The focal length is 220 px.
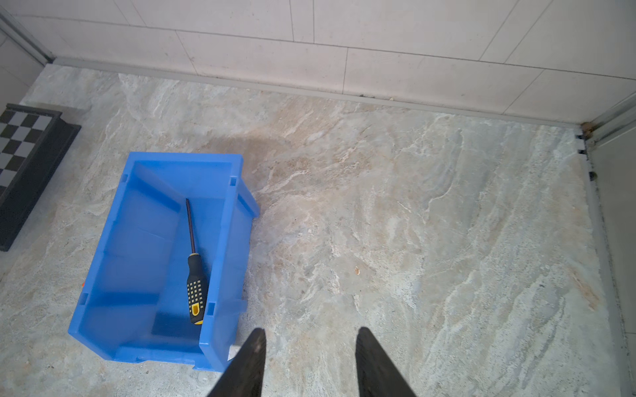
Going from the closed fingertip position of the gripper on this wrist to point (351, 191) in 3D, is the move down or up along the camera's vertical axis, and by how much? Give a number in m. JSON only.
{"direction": "up", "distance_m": 0.073}

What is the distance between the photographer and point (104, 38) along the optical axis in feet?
1.507

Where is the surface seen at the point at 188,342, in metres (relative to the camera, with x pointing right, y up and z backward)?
(-0.165, -0.173, -0.303)

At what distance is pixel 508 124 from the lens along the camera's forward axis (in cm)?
40.3

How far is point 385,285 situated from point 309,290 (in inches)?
4.41

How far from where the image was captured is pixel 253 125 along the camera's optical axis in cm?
43.2

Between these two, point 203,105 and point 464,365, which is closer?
point 464,365

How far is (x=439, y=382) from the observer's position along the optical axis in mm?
286

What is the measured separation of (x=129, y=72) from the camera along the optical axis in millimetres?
490

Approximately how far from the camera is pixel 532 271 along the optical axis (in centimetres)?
32.2

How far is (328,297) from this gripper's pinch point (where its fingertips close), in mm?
245

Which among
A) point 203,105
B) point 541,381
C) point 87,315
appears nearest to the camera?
point 87,315

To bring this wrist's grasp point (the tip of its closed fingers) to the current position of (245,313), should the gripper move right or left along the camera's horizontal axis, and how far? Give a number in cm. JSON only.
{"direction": "left", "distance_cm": 9.6}

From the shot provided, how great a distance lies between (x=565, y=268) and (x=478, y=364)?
7.34 inches

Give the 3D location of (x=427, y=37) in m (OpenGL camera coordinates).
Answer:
(0.184, 0.247, -0.350)

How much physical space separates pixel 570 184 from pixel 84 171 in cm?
85.6

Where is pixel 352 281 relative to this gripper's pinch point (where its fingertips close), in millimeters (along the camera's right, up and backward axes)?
(61, -54, -237)

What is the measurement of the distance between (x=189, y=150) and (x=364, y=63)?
1.175 feet

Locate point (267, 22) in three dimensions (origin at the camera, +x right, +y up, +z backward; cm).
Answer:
(-7.2, 28.6, -37.2)

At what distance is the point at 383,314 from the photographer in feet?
1.035

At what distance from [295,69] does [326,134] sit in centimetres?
14.4

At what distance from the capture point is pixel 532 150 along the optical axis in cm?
38.4

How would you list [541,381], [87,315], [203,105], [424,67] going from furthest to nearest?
[203,105]
[424,67]
[541,381]
[87,315]

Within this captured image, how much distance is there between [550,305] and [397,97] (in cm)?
39.4

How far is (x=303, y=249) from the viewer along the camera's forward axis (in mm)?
351

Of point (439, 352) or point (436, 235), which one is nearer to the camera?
point (439, 352)

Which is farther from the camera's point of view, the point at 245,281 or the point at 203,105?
the point at 203,105
